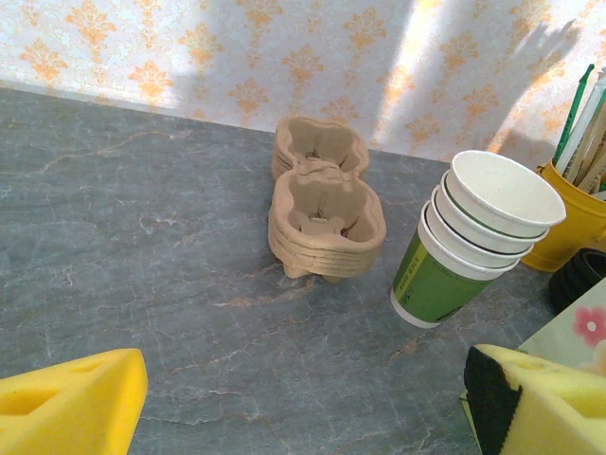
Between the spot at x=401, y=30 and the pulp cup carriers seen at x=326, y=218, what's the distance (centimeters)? Roughly 30.4 centimeters.
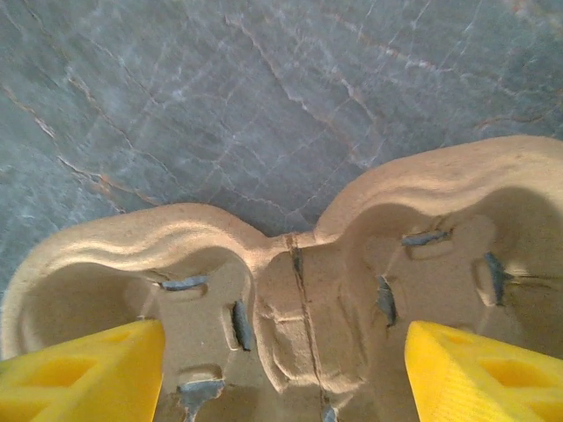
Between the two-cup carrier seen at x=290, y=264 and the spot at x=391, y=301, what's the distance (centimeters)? Roughly 6.1 centimeters.
